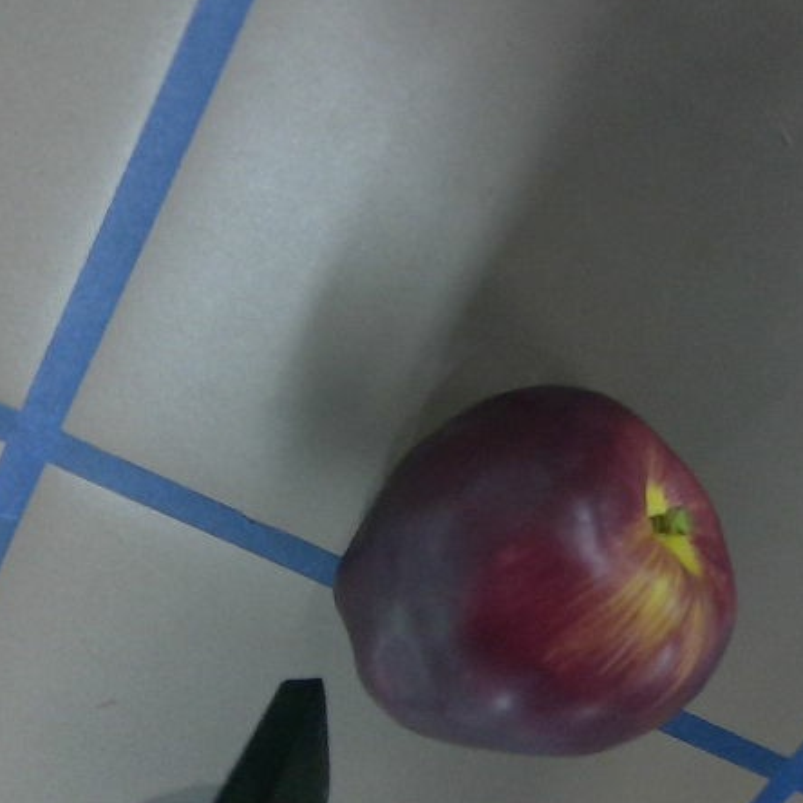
Operator: Seen from my wrist camera, is the apple above or below my line, and how far (centimeters)? No need to be exact. Say it as you would aloud.
Robot: two centimetres up
